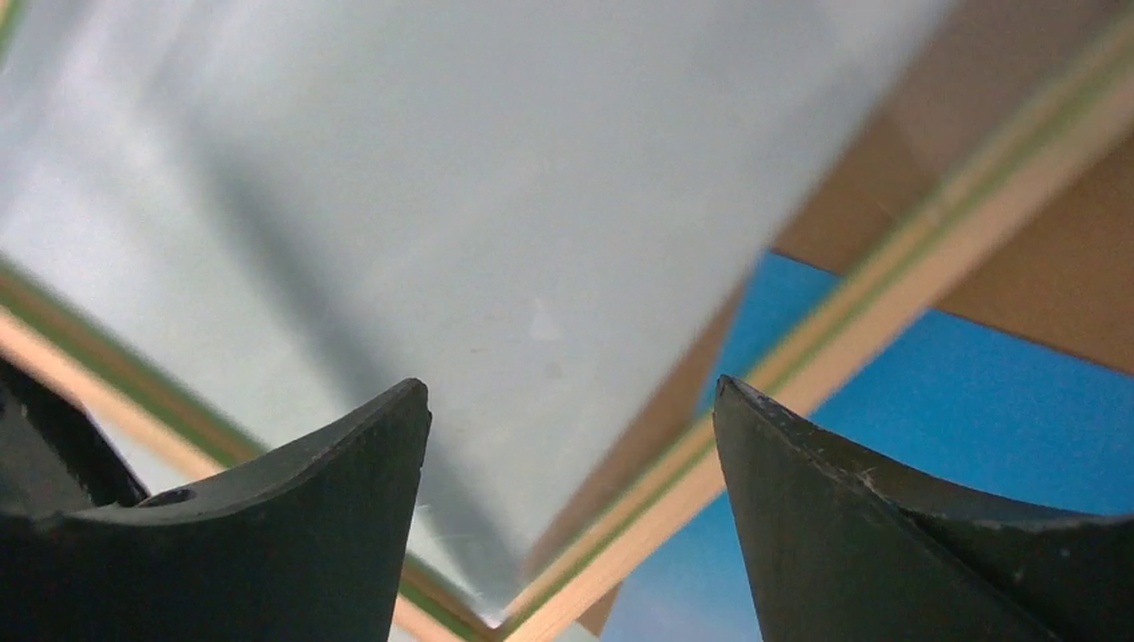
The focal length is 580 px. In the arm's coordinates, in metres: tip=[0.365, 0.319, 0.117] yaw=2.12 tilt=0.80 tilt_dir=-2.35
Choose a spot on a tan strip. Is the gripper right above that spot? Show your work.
Tan strip: at (1073, 123)
Spot straight below the gripper: (626, 338)
Error right in the image: about 0.153 m
Error up in the image: about 0.080 m
Image right, in the arm's axes = (cos(yaw), sin(yaw)) = (cos(2.12), sin(2.12)) = (-0.522, 0.853)
Image up, in the arm's axes = (-sin(yaw), cos(yaw)) = (-0.853, -0.522)
Move = error right * image right + error up * image up = 0.153 * (-0.522, 0.853) + 0.080 * (-0.853, -0.522) = (-0.148, 0.089) m
Target = tip + move = (0.365, 0.319) + (-0.148, 0.089) = (0.217, 0.408) m
Length of the move = sqrt((-0.148)^2 + 0.089^2) = 0.173 m
Lined up (within 0.02 m)? 0.173 >= 0.02, so no
